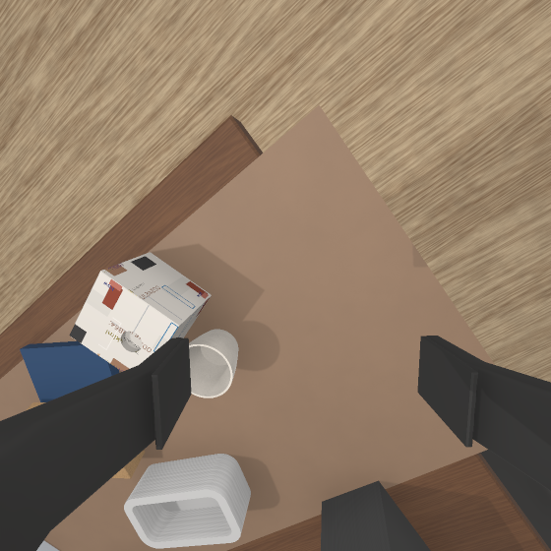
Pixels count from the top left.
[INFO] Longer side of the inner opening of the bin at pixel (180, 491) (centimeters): 9.2
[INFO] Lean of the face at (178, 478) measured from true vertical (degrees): 0
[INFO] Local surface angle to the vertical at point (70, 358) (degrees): 90
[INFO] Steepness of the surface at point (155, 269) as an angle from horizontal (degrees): 90
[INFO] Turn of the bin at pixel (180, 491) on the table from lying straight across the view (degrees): 20
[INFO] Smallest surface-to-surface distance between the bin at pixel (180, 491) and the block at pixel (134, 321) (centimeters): 12.2
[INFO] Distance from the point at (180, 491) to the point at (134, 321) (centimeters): 17.9
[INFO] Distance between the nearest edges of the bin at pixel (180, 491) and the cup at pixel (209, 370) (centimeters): 9.5
